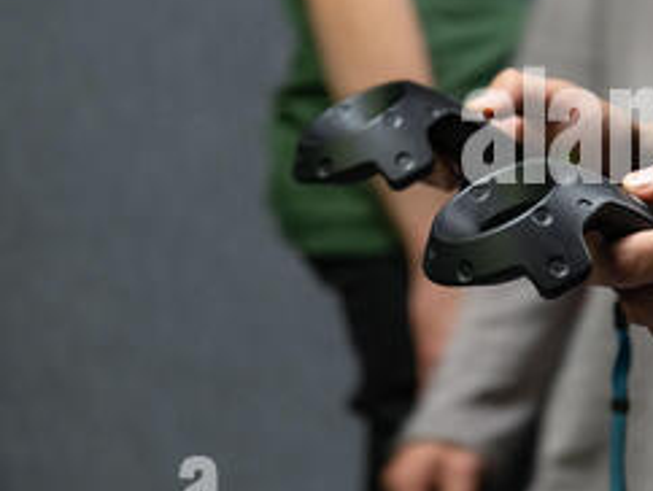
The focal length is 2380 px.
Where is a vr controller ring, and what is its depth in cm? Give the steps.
Pixel: (530, 227)
Edge pixels: (427, 249), (643, 203)
Apparent size = sqrt((643 - 427)^2 + (249 - 203)^2) = 221 px
Physical size ≈ 9.0 cm
Distance = focal length * physical size / apparent size = 2380 * 9.0 / 221 = 96.9 cm
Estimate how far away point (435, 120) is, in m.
1.12
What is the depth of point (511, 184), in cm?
99.7
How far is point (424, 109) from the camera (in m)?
1.13
